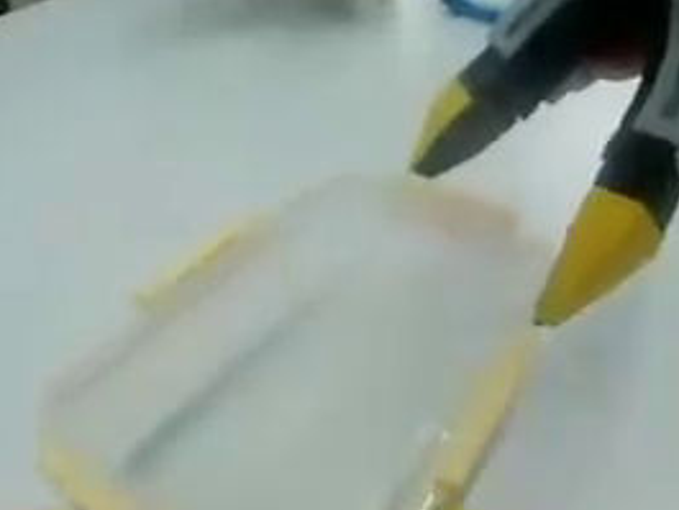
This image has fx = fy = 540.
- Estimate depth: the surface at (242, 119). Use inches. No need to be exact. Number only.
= 17
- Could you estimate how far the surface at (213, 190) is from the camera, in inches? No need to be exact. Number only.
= 13
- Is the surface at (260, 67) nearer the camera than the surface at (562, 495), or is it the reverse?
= surface at (562, 495)
